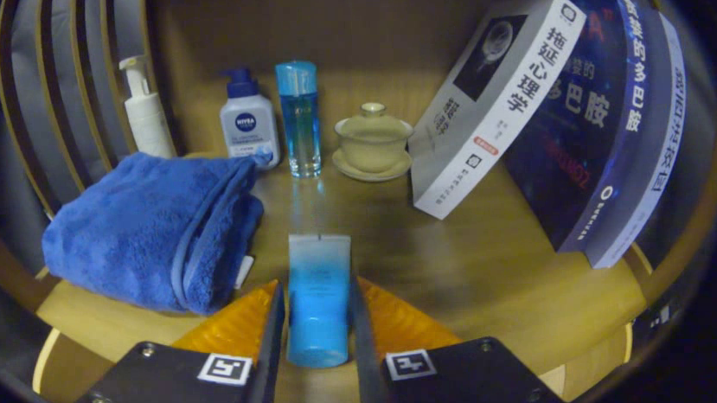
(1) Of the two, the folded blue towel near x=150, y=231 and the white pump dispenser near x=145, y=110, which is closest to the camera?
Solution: Between the white pump dispenser near x=145, y=110 and the folded blue towel near x=150, y=231, the nearer to the camera turns out to be the folded blue towel.
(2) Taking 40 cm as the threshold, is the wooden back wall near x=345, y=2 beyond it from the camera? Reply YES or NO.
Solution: NO
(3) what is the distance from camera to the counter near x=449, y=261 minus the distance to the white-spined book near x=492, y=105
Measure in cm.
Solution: The difference in camera distance, the counter near x=449, y=261 minus the white-spined book near x=492, y=105, is 3.1 cm.
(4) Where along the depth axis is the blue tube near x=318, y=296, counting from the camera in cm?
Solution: The distance from the camera to the blue tube near x=318, y=296 is 13.2 cm.
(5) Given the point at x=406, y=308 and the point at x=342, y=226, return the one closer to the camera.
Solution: Of the point at x=406, y=308 and the point at x=342, y=226, the camera is closer to the point at x=406, y=308.
